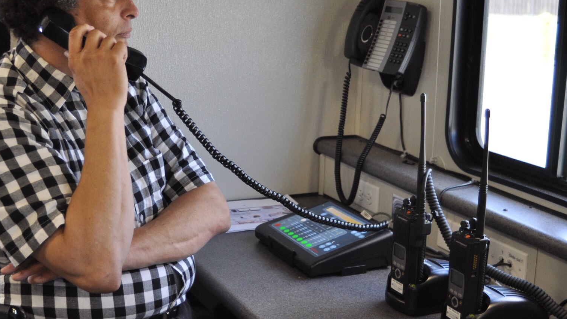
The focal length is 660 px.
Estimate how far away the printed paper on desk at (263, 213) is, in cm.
218.8
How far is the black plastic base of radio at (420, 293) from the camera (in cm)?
150.9
